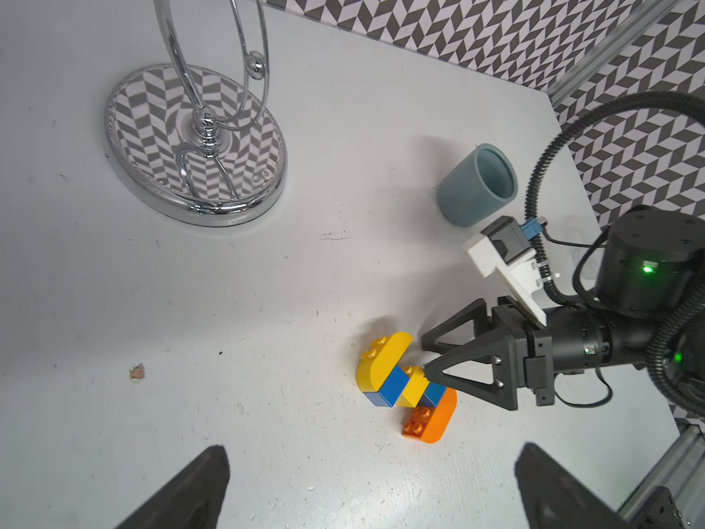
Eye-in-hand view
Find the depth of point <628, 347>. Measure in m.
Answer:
0.236
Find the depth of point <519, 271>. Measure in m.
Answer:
0.236
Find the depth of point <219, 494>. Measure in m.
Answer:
0.080
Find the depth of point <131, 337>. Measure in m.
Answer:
0.222
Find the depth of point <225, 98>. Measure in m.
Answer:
0.305
